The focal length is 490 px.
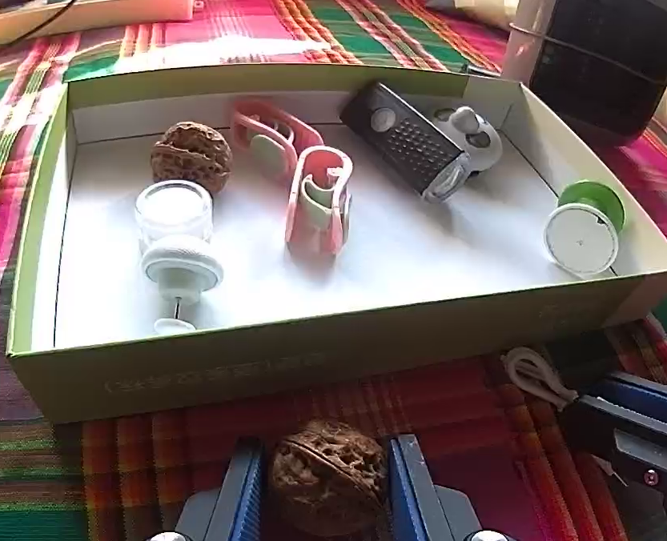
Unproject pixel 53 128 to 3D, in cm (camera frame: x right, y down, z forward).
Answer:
(-10.4, -5.6, 15.9)

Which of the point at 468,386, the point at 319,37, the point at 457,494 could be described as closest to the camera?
the point at 457,494

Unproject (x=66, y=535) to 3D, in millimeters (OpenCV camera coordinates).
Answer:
(-70, 67, 101)

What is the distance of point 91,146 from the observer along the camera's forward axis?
0.207 metres

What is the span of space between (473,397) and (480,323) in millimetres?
27

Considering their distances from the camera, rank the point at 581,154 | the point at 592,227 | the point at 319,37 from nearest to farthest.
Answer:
the point at 592,227 < the point at 581,154 < the point at 319,37

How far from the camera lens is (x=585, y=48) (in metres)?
0.260

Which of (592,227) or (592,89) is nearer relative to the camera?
(592,227)

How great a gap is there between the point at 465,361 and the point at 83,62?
0.955 ft

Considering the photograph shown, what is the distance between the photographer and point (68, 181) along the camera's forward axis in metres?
0.183

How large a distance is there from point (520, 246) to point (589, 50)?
6.34 inches

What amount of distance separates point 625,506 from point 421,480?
96 mm

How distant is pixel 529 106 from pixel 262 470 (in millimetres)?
237

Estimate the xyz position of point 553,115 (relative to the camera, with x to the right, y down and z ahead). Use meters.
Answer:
(0.117, -0.085, 0.237)

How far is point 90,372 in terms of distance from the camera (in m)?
0.106

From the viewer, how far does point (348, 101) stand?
0.237 metres

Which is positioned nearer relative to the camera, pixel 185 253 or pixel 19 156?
pixel 185 253

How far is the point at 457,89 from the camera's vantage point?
0.249 metres

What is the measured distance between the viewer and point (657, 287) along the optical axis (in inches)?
6.64

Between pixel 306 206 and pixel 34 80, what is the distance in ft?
0.719

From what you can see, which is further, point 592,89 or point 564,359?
point 592,89

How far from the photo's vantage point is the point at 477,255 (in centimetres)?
19.8

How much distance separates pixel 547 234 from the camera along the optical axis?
0.199m
